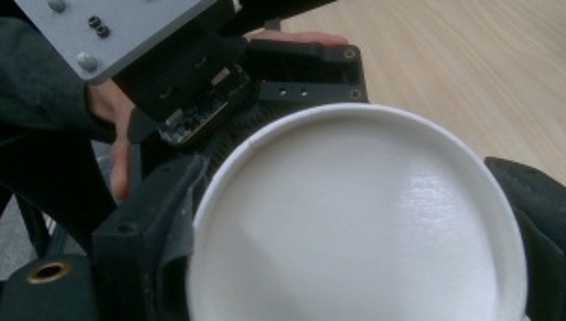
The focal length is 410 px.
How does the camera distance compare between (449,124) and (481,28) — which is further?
(481,28)

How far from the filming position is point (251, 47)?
0.647ft

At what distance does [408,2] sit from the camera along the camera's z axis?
44.0 centimetres

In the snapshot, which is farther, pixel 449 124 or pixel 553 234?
pixel 449 124

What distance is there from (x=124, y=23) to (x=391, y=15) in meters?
0.348

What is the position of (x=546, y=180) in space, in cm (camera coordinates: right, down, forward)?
(5.5, 0.4, 8.2)

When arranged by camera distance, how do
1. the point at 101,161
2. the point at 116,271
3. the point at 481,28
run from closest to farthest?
the point at 116,271
the point at 481,28
the point at 101,161

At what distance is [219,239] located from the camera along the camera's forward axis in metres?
0.080

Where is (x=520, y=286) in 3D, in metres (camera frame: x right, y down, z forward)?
(0.044, 0.023, 0.072)

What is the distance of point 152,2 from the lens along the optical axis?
6.09 inches

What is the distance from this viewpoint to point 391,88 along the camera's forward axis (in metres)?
0.359

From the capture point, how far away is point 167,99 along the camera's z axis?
178 mm

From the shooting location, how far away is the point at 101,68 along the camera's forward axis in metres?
0.151

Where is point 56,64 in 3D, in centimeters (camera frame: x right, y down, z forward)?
(-15.9, -6.8, 29.3)

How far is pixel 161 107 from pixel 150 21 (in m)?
0.038

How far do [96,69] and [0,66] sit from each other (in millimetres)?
214

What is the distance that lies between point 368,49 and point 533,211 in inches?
13.89

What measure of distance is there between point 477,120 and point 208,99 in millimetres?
221

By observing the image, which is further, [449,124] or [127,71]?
[449,124]

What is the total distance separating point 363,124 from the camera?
3.17 inches

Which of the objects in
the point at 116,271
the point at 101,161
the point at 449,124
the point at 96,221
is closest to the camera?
the point at 116,271

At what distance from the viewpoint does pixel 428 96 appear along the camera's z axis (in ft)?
1.108
